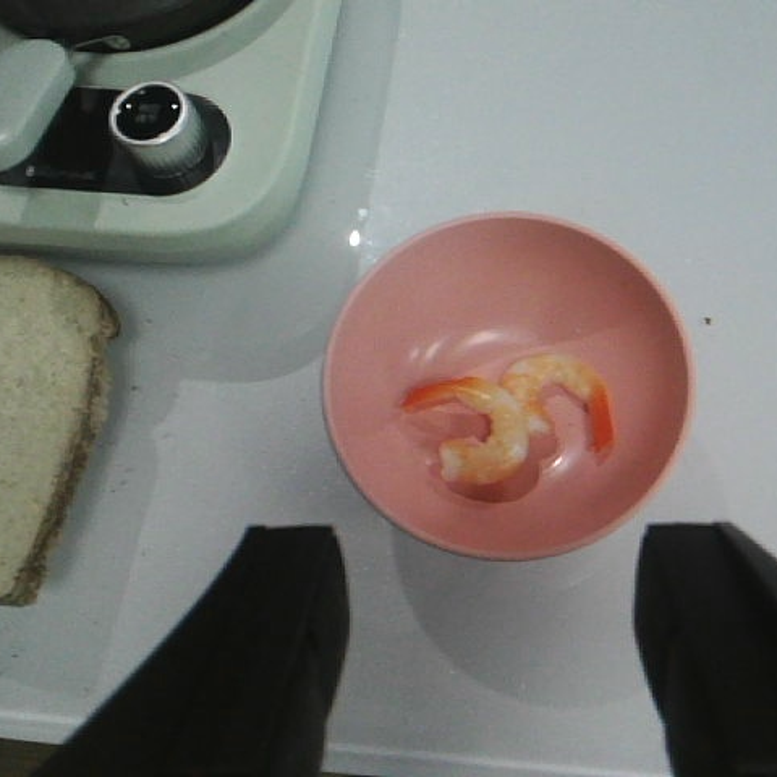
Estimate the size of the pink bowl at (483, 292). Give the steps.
Actual span ≈ 13.4 cm
Edge pixels: (324, 386), (692, 386)
Span in pixels = 692 − 324 = 368 px
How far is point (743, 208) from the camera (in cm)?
37.8
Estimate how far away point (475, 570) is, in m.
0.32
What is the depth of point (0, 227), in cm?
33.3
